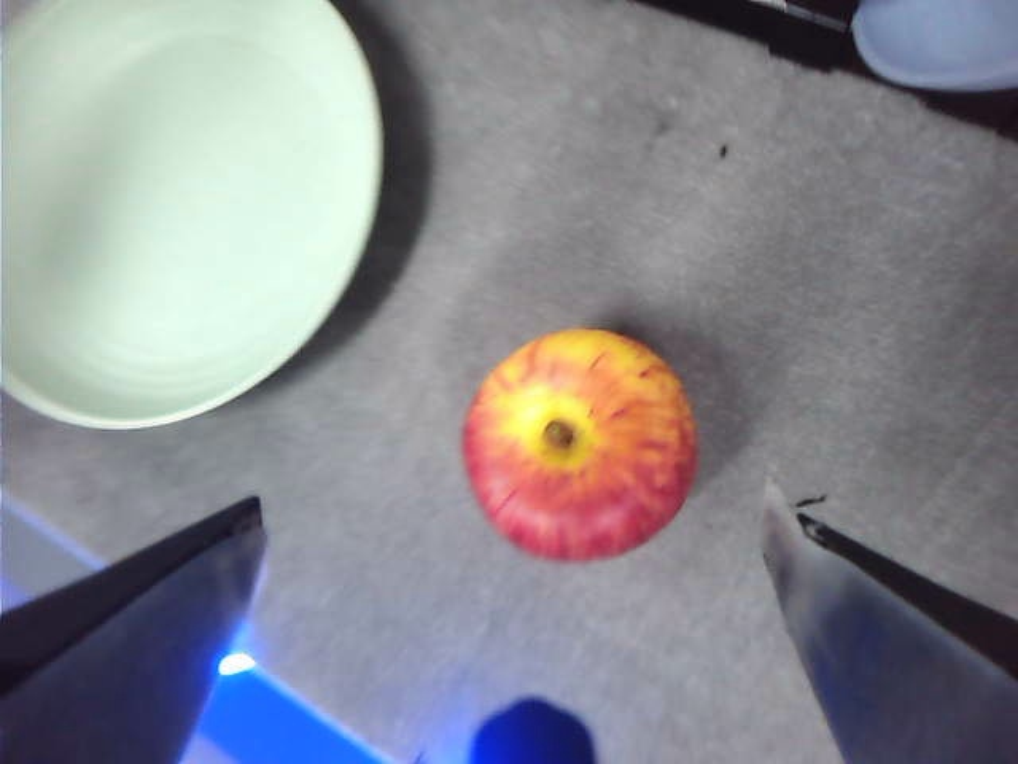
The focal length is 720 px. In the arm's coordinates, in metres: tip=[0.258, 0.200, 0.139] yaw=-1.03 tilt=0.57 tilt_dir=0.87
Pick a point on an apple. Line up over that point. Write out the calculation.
Apple: at (578, 430)
Spot straight below the gripper: (568, 513)
Error right in the image ≈ 0.003 m
Error up in the image ≈ 0.024 m
Image right, in the arm's axes = (cos(yaw), sin(yaw)) = (cos(-1.03), sin(-1.03)) = (0.515, -0.857)
Image up, in the arm's axes = (-sin(yaw), cos(yaw)) = (0.857, 0.515)
Move = error right × image right + error up × image up = 0.003 × (0.515, -0.857) + 0.024 × (0.857, 0.515) = (0.022, 0.010) m
New position = tip + move = (0.258, 0.200) + (0.022, 0.010) = (0.280, 0.210) m
Distance to move = √(0.022² + 0.010²) = 0.024 m
Lined up already (within 0.02 m)? 0.024 ≥ 0.02, so no
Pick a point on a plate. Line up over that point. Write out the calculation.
Plate: at (193, 144)
Spot straight below the gripper: (568, 513)
Error right in the image ≈ -0.170 m
Error up in the image ≈ 0.154 m
Image right, in the arm's axes = (cos(yaw), sin(yaw)) = (cos(-1.03), sin(-1.03)) = (0.515, -0.857)
Image up, in the arm's axes = (-sin(yaw), cos(yaw)) = (0.857, 0.515)
Move = error right × image right + error up × image up = -0.170 × (0.515, -0.857) + 0.154 × (0.857, 0.515) = (0.044, 0.225) m
New position = tip + move = (0.258, 0.200) + (0.044, 0.225) = (0.302, 0.425) m
Distance to move = √(0.044² + 0.225²) = 0.229 m
Lined up already (within 0.02 m)? 0.229 ≥ 0.02, so no
